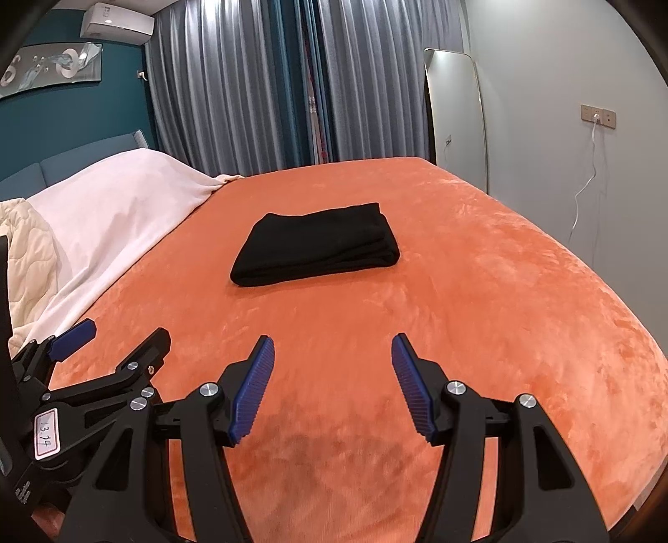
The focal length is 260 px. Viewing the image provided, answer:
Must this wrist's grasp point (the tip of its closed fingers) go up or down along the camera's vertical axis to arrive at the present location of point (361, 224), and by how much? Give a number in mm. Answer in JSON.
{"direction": "up", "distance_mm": 124}

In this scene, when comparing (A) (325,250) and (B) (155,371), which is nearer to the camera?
(B) (155,371)

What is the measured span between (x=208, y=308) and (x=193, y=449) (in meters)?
0.393

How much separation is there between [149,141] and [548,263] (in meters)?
2.803

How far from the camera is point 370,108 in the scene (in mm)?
1733

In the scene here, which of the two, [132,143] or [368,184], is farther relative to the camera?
[132,143]

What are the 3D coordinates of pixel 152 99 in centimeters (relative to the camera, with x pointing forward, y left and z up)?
(155.6, 169.8, 161.3)

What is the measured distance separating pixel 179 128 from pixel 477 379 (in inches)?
103.18

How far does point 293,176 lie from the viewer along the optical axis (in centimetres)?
131.1

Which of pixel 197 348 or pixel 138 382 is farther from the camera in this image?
pixel 197 348

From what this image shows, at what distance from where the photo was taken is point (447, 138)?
2562 mm

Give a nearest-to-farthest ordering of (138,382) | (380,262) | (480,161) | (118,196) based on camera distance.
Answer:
(138,382), (380,262), (118,196), (480,161)

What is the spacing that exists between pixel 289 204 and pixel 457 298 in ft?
2.135

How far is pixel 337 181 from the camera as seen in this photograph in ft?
3.486

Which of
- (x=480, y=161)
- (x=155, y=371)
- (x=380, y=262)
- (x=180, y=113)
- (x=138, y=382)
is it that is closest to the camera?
(x=138, y=382)

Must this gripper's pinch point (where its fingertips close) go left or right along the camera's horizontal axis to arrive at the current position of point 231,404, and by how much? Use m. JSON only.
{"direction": "left", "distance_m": 0.035}

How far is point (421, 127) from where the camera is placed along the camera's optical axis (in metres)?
1.784

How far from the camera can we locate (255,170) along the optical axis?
6.549 ft

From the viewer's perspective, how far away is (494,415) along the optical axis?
6.5cm

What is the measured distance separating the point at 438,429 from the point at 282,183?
124.8 cm

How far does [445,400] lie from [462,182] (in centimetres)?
101.7

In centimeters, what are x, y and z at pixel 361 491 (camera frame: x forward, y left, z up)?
(15.6, -2.4, -18.3)

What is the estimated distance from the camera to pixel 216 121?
5.770 feet

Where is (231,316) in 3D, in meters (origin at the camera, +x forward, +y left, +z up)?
(0.378, 0.158, -0.070)

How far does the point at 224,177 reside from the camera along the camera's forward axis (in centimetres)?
147.7

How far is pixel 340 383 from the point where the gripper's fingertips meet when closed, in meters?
0.154

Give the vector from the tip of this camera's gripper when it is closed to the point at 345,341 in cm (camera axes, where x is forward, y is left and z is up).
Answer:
(18.2, -1.5, -4.9)
